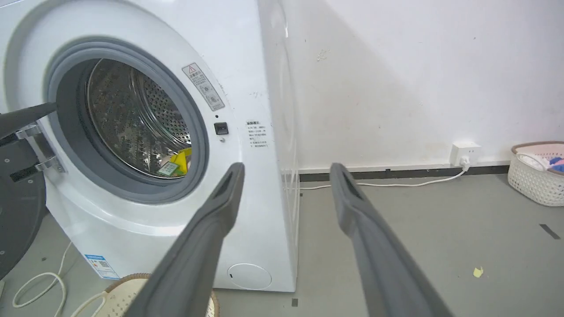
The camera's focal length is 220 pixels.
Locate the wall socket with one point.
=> (462, 151)
